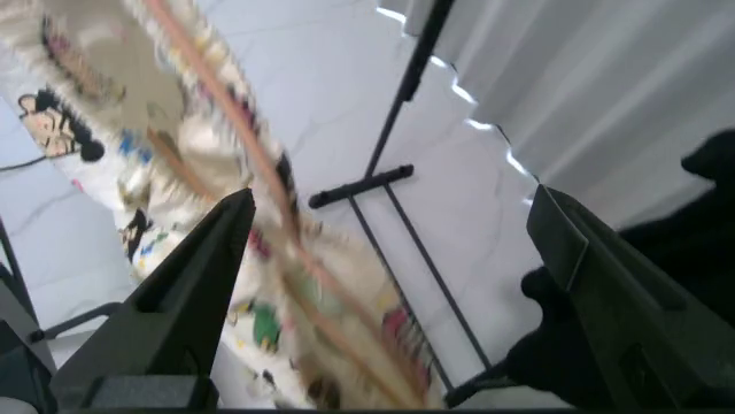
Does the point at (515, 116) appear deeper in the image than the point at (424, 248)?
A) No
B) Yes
B)
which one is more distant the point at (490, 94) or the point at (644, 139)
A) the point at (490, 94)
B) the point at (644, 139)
A)
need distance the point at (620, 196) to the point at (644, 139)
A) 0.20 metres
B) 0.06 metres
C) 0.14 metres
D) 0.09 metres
A)
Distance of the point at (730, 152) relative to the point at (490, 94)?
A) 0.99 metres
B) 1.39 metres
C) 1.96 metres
A)
